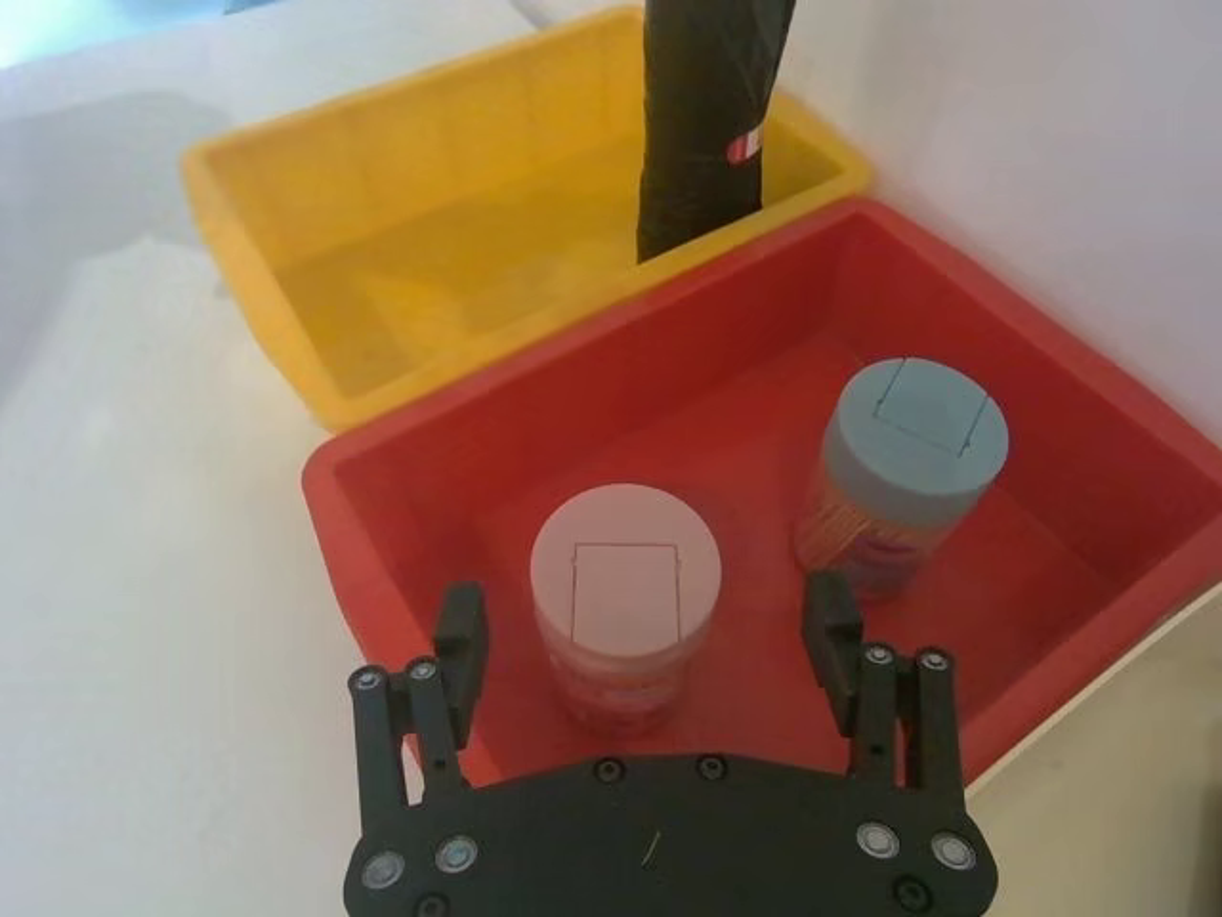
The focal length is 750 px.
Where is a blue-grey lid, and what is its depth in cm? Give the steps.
Position in the image: (919, 438)
Opposite edges: (846, 390), (982, 492)
Apparent size = √((982 − 846)² + (492 − 390)²) = 170 px
True size ≈ 4.7 cm
Depth = focal length × true size ÷ apparent size = 750 × 4.7 ÷ 170 = 20.7 cm
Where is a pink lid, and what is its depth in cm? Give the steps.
Position in the image: (625, 562)
Opposite edges: (531, 571), (720, 571)
Apparent size = 720 − 531 = 189 px
True size ≈ 4.8 cm
Depth = focal length × true size ÷ apparent size = 750 × 4.8 ÷ 189 = 19.0 cm
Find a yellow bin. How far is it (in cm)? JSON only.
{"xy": [405, 230], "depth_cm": 38.6}
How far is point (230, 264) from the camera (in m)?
0.28
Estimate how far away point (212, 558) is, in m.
0.29
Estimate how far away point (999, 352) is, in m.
0.27
